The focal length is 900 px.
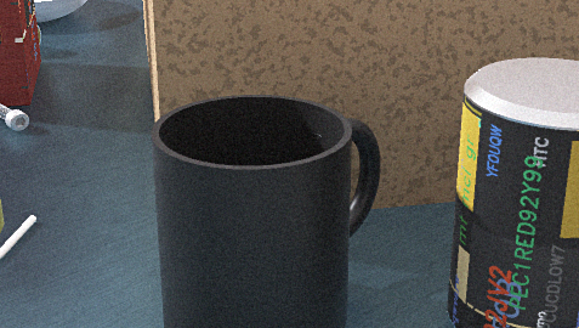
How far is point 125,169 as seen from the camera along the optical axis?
535 millimetres

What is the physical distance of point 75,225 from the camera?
18.60 inches

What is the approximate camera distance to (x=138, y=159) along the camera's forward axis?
0.547 meters

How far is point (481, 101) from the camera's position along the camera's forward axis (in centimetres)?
33.1

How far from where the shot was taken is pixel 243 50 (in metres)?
0.437

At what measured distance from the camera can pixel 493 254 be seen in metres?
0.343

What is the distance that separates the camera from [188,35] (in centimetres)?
43.0

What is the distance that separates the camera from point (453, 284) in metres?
0.373
